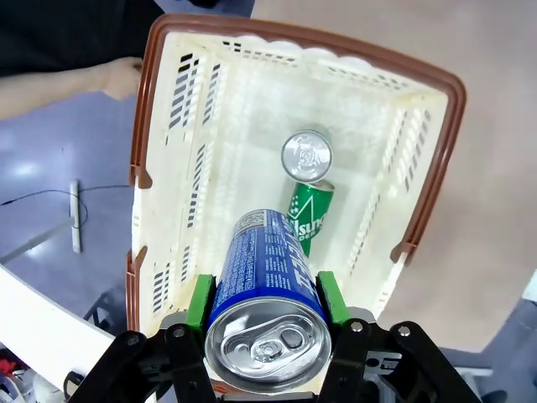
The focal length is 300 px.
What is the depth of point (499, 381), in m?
1.51
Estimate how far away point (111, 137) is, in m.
1.45
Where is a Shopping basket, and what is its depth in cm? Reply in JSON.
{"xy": [449, 126], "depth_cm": 18.6}
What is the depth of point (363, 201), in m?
0.42
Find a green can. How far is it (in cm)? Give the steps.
Position in the image: (310, 197)
Edge pixels: (288, 210), (322, 221)
Span in the image = √((322 - 288)² + (221 - 210)²) = 36 px
Actual span ≈ 4.8 cm
Depth = focal length × actual span / span in the image = 300 × 4.8 / 36 = 40.0 cm
